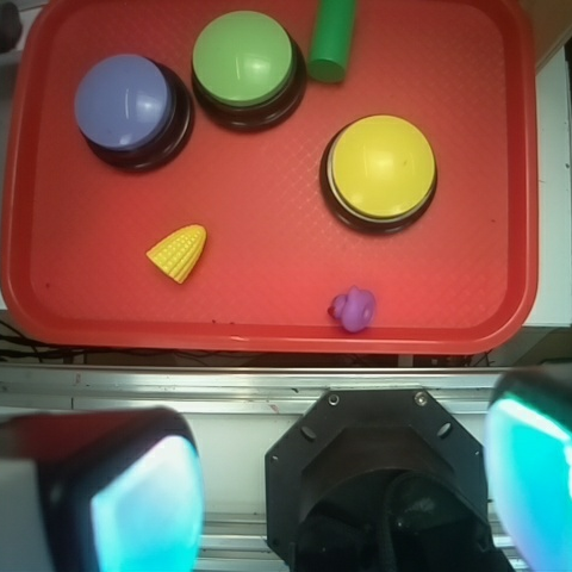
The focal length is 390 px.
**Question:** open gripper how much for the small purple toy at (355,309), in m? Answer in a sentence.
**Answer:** Side to side, the width of the small purple toy at (355,309) is about 0.031 meters.

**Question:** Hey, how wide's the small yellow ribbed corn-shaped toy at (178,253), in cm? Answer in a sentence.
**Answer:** From the image, the width of the small yellow ribbed corn-shaped toy at (178,253) is estimated at 2.7 centimeters.

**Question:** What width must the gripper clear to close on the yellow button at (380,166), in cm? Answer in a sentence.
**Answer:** The yellow button at (380,166) measures 7.1 centimeters across.

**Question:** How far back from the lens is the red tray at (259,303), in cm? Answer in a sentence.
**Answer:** Seen from the camera, the red tray at (259,303) lies at a depth of 29.1 centimeters.

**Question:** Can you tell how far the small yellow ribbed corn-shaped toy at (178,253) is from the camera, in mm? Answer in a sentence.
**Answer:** The small yellow ribbed corn-shaped toy at (178,253) lies at roughly 268 millimeters from the camera.

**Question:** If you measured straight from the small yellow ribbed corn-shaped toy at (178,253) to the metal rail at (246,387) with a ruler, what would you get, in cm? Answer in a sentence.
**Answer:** Taking depth into account, the small yellow ribbed corn-shaped toy at (178,253) and the metal rail at (246,387) are 10.6 centimeters apart.

